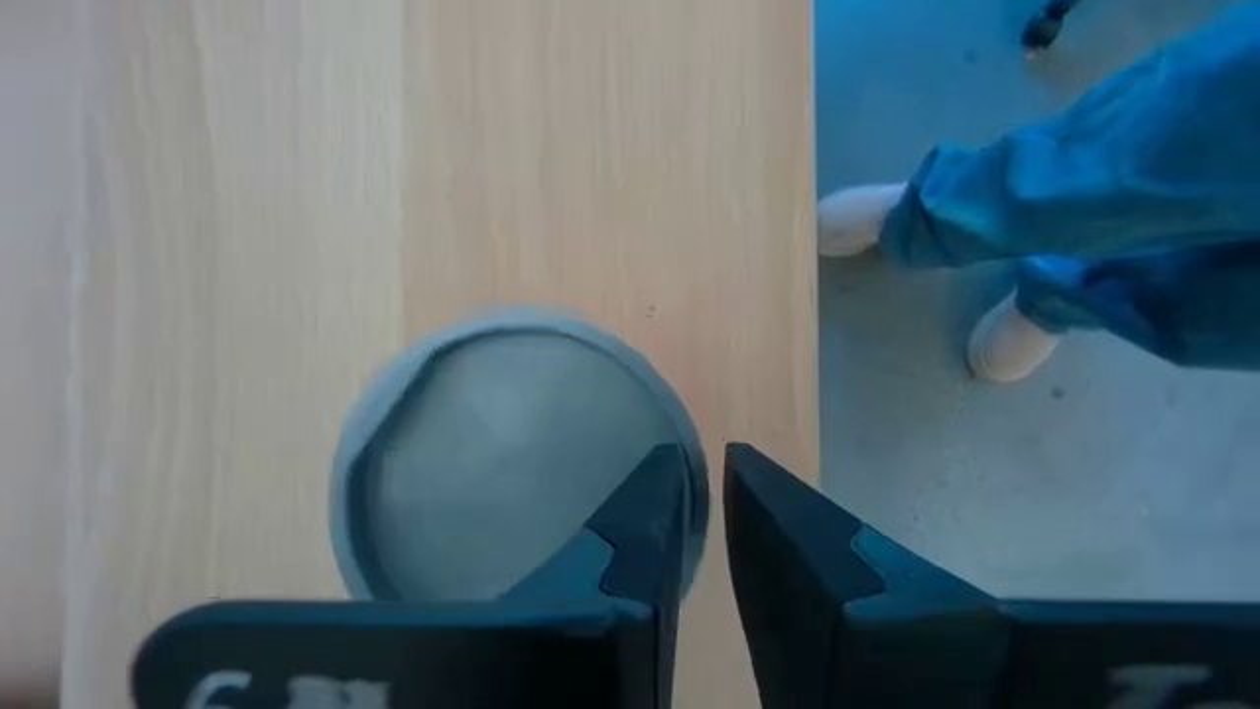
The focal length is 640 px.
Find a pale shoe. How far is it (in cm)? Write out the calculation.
Location: (1012, 345)
Edge pixels: (979, 321), (1034, 369)
Apparent size = √((1034 − 979)² + (369 − 321)²) = 73 px
True size ≈ 12.1 cm
Depth = focal length × true size / apparent size = 640 × 12.1 / 73 = 106.1 cm
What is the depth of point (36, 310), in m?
0.317
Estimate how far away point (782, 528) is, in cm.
7.3
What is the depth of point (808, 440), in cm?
16.8
